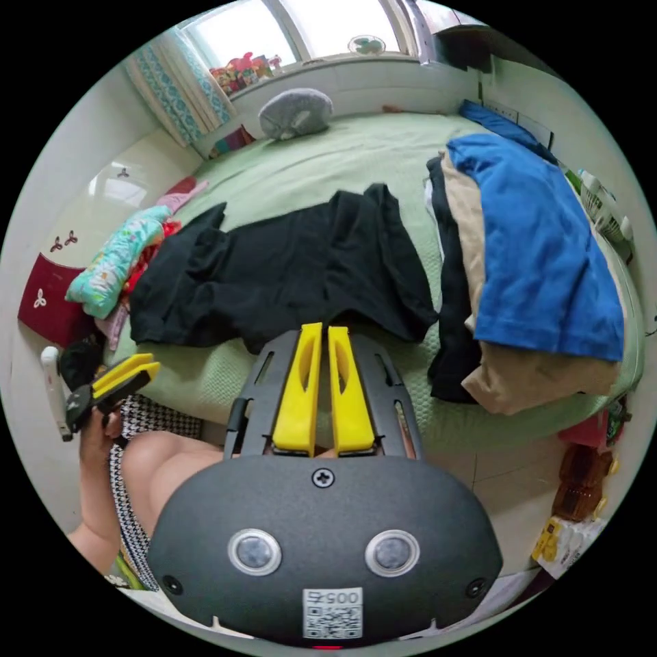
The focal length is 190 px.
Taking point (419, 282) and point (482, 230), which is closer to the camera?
point (482, 230)

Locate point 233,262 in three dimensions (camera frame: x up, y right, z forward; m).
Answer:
(0.126, -0.176, 0.308)

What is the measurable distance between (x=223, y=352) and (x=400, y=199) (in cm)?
37.0

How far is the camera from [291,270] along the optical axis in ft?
0.874

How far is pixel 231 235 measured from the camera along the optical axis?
33.8cm

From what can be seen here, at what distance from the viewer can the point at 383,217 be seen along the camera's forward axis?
0.227 m

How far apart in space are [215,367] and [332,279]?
215 millimetres

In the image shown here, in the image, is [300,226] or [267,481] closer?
[267,481]

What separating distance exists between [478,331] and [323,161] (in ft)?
1.801

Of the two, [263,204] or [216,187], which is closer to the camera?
[263,204]

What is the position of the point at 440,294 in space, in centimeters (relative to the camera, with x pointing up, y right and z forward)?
(4.2, 12.5, 19.3)

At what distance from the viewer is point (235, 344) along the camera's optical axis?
25.5 cm

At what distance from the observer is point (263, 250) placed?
0.979 feet

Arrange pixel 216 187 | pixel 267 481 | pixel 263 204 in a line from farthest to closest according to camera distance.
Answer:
pixel 216 187
pixel 263 204
pixel 267 481

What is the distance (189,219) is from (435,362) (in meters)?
0.838

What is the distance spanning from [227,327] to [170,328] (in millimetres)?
120

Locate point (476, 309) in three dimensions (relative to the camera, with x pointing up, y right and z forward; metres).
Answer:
(0.016, 0.108, 0.116)

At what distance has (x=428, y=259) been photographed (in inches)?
8.31

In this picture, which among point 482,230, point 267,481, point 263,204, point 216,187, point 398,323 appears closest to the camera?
point 267,481

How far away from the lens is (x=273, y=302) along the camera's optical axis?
0.249 metres

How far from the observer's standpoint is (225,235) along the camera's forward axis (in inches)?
13.53

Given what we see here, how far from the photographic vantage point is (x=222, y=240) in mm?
333

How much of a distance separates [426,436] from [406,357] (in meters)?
0.087
